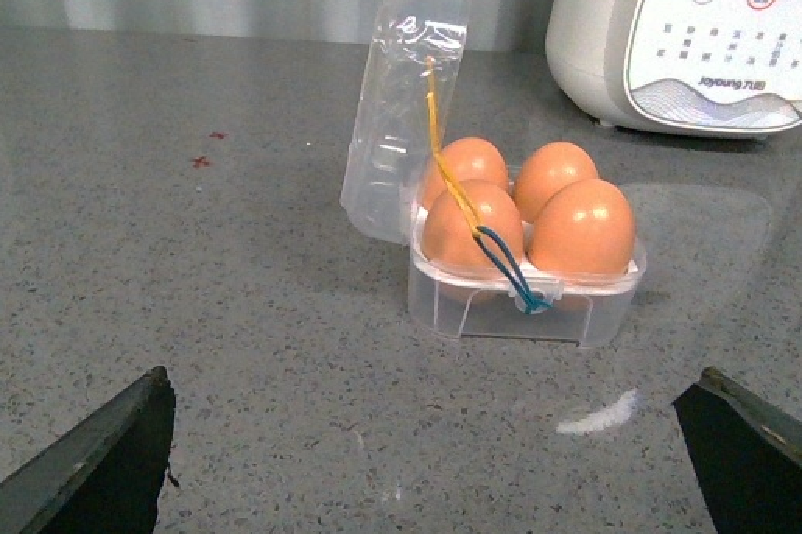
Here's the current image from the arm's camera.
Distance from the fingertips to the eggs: 0.164 meters.
